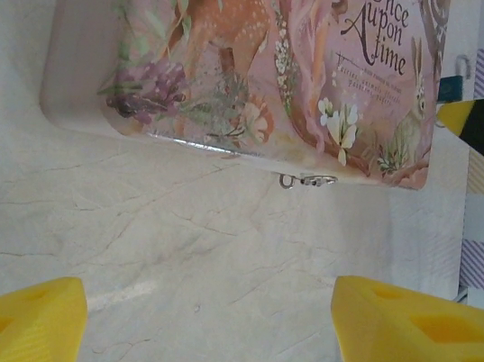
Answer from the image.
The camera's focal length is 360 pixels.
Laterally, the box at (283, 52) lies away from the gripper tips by 3.1 cm to the right.
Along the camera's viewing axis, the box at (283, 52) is 14.2 cm out.
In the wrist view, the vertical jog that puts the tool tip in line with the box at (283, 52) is 4.9 cm up.
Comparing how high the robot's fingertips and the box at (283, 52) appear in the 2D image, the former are lower.
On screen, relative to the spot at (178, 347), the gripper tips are higher.
